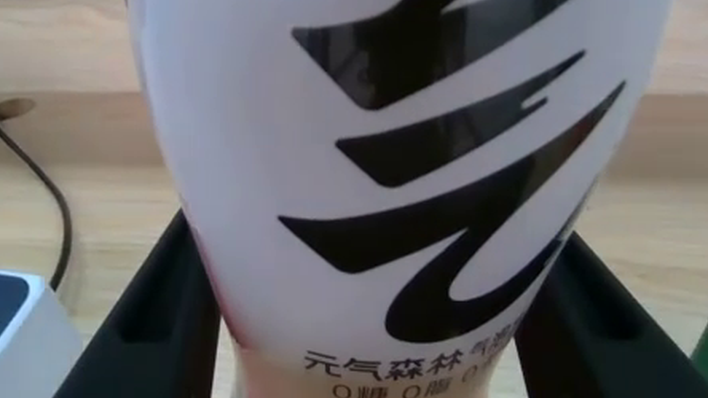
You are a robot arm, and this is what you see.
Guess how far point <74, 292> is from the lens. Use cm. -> 30.0 centimetres.
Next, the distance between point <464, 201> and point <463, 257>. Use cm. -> 0.9 centimetres.
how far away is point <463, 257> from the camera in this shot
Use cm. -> 7.0 centimetres.
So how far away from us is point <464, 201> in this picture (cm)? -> 6.5 centimetres.
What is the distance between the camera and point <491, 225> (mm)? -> 68 millimetres.
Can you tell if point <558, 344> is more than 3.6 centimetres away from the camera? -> Yes.
